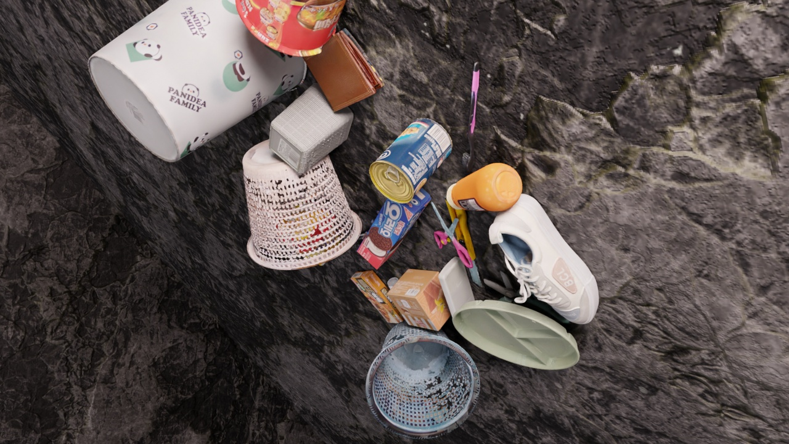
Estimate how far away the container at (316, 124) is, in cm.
94.2
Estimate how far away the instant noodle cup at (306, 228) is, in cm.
125.3
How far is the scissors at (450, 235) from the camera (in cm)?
96.4
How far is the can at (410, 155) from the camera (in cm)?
82.1
